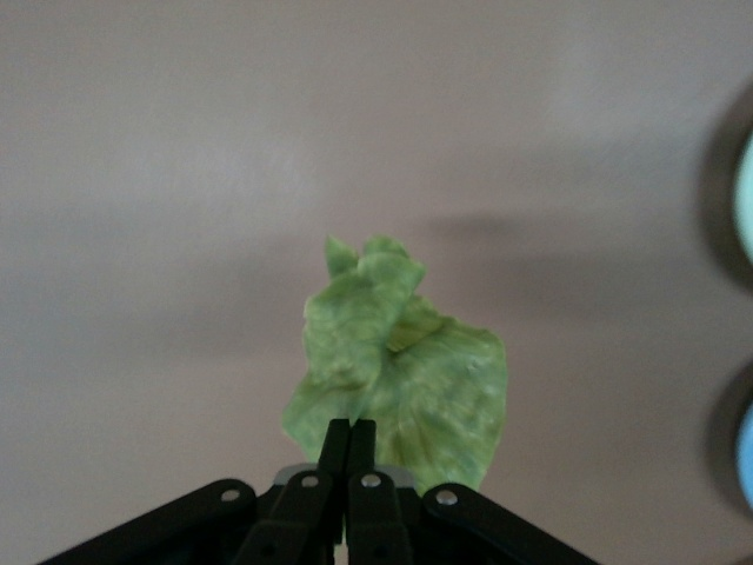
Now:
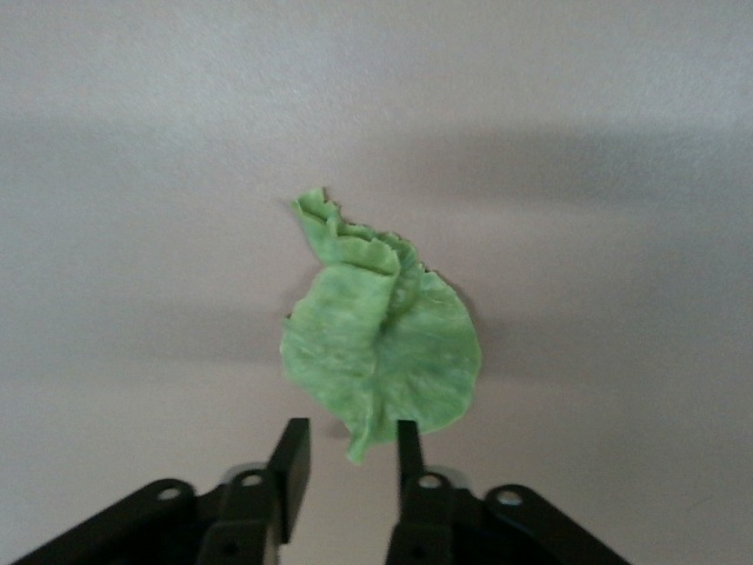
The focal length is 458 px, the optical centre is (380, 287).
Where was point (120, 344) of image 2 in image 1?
[130, 416]
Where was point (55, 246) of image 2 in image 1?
[89, 363]
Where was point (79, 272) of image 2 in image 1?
[103, 376]
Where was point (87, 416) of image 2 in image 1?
[114, 464]
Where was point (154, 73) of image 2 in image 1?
[135, 266]
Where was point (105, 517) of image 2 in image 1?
on the gripper
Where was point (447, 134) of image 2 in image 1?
[294, 279]
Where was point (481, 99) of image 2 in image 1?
[308, 259]
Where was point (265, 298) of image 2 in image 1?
[210, 379]
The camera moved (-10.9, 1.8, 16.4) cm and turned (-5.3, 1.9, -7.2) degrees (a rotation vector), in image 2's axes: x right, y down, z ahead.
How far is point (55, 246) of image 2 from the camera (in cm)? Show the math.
Match in image 1: (89, 363)
Lens distortion: small
With the camera's turn undone = (89, 363) rotated by (5.3, -1.9, 7.2) degrees = (65, 283)
Parallax in y = 283 - 246 = 37 px
Pixels from centre = 283 - 287 = -4 px
Depth = (focal length · move down - pixels from centre · move ahead) / parallax = (458 · 1.8 - (-4) · 16.4) / 37 = (824.4 - (-65.6)) / 37 = 890 / 37 = 24.1 cm
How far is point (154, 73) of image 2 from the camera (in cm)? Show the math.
Match in image 1: (135, 266)
Lens distortion: small
With the camera's turn undone = (135, 266) rotated by (5.3, -1.9, 7.2) degrees = (120, 190)
Parallax in y = 190 - 73 = 117 px
Pixels from centre = 190 - 287 = -97 px
Depth = (focal length · move down - pixels from centre · move ahead) / parallax = (458 · 1.8 - (-97) · 16.4) / 117 = (824.4 - (-1590.8)) / 117 = 2415.2 / 117 = 20.6 cm
